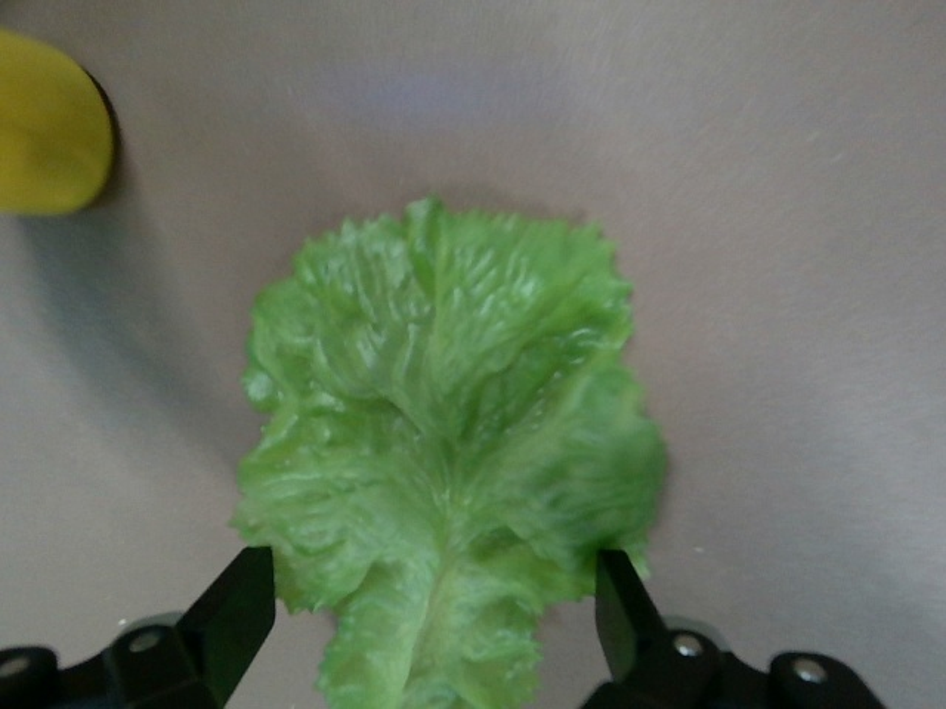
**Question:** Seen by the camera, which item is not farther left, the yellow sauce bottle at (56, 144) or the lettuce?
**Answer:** the lettuce

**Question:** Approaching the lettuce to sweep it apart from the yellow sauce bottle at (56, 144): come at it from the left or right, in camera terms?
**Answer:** left

